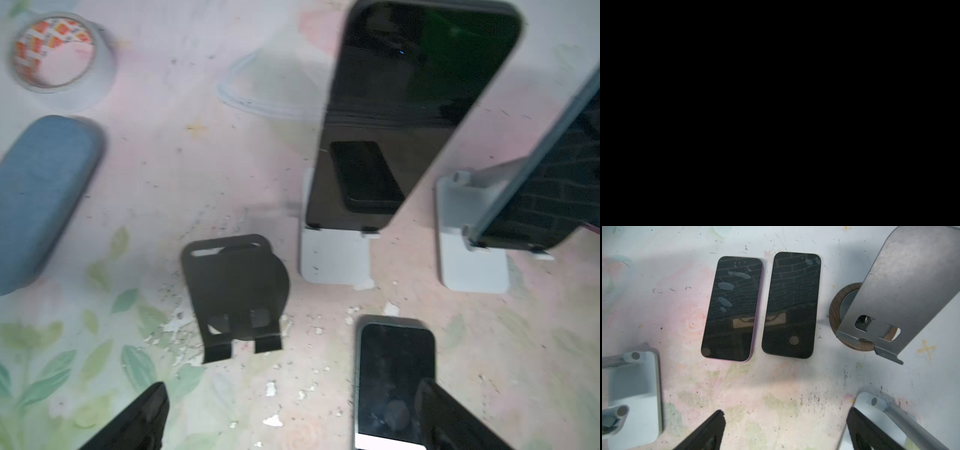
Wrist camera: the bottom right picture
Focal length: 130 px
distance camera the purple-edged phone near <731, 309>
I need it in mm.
182 mm.

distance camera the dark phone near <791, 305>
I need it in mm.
182 mm.

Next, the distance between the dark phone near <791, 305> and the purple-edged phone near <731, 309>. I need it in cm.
8.7 cm.

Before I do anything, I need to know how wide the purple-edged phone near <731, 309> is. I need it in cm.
7.3 cm.

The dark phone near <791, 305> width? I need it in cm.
7.1 cm.

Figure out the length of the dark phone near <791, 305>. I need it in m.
0.148 m.

